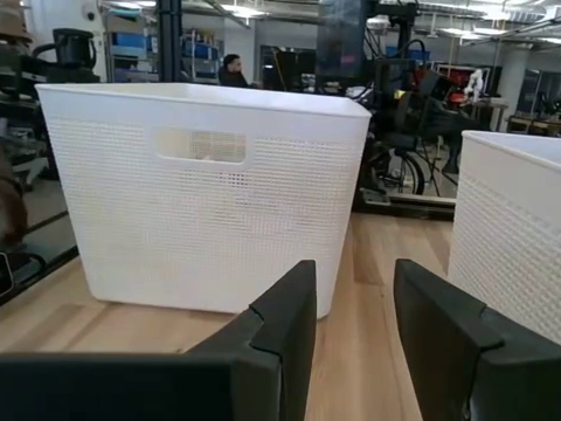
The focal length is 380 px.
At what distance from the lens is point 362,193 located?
0.755 m

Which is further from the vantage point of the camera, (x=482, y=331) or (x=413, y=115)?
(x=413, y=115)

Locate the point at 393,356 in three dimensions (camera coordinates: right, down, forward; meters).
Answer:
(0.106, 0.136, 0.343)

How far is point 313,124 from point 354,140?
0.118 ft

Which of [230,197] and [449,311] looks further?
[230,197]

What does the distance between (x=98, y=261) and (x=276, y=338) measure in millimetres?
356

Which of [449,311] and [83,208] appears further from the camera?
[83,208]

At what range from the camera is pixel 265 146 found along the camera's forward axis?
31.5cm

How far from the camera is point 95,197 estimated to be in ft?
1.168

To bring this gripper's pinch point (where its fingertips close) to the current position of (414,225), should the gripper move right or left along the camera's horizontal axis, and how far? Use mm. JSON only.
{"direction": "right", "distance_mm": 227}

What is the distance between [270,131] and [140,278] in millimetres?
197

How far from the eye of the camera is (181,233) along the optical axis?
1.172 ft

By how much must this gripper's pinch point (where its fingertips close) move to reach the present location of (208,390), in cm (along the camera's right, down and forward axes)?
(-2.8, -0.2, -7.1)

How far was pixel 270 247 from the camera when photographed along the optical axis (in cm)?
35.0

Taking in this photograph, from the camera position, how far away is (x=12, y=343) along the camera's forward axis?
0.336 meters

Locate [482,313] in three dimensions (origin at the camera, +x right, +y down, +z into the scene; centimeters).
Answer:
(3.8, 2.0, 6.8)

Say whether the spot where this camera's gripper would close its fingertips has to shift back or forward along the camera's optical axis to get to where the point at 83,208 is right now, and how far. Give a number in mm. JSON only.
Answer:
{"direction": "forward", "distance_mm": 255}

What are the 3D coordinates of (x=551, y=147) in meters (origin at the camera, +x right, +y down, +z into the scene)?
(0.194, -0.045, 0.252)

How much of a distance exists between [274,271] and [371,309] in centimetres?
13.0

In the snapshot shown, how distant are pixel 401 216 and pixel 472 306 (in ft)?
2.213

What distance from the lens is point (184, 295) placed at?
383 millimetres

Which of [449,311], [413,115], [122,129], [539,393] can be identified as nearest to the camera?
[539,393]

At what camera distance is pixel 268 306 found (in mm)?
75

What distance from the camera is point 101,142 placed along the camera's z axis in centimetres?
33.5

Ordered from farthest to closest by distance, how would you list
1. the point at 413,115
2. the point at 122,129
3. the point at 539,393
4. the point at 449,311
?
the point at 413,115 → the point at 122,129 → the point at 449,311 → the point at 539,393

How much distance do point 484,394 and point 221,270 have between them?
12.64 inches

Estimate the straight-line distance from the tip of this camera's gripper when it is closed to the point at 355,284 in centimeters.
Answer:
36.7
